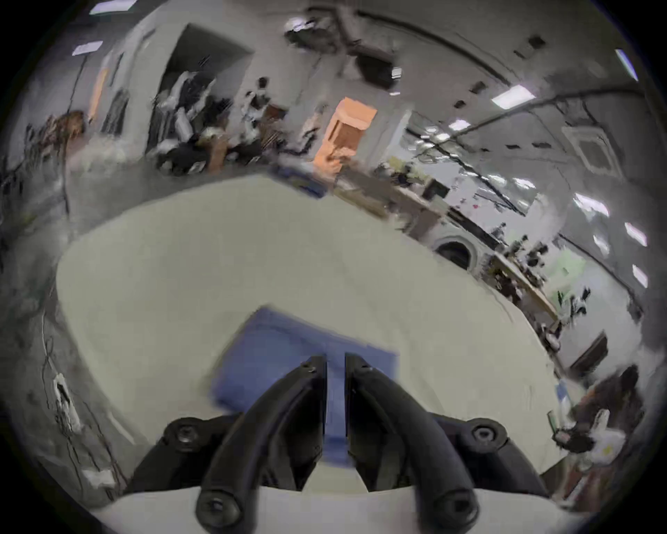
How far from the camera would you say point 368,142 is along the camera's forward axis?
5.118 metres

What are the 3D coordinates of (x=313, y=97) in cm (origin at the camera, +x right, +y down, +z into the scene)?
(-57.7, -471.0, 411.7)

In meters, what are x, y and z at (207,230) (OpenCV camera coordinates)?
(-0.268, -0.079, 0.362)

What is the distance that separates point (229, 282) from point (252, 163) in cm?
349.2

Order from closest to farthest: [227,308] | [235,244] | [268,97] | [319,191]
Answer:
[227,308] < [235,244] < [319,191] < [268,97]

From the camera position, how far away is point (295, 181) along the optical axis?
810 millimetres

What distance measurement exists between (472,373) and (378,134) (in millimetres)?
6296

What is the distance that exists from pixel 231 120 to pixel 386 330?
4706mm

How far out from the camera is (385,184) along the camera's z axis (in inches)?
52.65

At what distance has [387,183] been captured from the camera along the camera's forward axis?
4.364 feet

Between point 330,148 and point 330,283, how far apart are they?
6.342 m

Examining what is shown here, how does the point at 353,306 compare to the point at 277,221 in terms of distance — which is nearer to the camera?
the point at 353,306

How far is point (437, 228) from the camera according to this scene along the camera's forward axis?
1327 mm

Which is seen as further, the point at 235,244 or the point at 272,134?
the point at 272,134

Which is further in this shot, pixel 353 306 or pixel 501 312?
pixel 501 312

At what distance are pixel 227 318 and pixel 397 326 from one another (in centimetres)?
31.7

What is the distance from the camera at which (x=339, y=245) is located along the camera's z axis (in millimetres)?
552

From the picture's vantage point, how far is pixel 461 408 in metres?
0.264

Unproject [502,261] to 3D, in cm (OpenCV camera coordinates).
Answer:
(138.9, -5.0, 124.2)

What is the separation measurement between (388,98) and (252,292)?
6626mm

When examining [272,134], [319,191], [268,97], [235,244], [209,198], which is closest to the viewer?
[235,244]

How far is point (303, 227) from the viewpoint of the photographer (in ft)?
1.777

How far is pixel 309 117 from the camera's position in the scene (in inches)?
176.71
